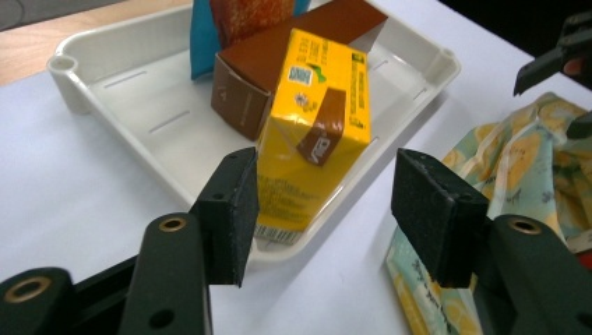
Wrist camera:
Tell me the width of the yellow carton in the real world.
a: 39 mm
b: 85 mm
c: 18 mm
d: 8 mm
a
How long is the yellow carton physically?
a: 32 mm
b: 61 mm
c: 118 mm
c
